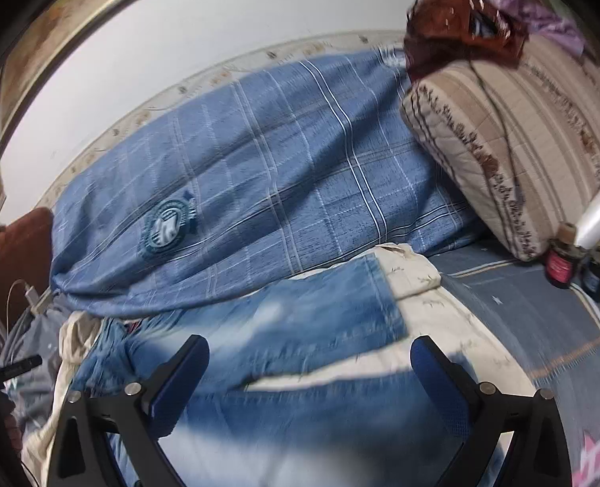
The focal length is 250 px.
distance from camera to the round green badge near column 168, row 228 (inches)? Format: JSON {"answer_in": 16.9}
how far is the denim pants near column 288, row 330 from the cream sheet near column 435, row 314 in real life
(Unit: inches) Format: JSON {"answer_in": 7.1}
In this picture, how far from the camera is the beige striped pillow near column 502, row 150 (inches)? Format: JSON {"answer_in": 7.8}
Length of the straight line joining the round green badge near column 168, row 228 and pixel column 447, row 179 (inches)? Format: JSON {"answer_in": 20.9}
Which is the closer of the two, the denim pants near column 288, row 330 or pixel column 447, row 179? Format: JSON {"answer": "denim pants near column 288, row 330"}
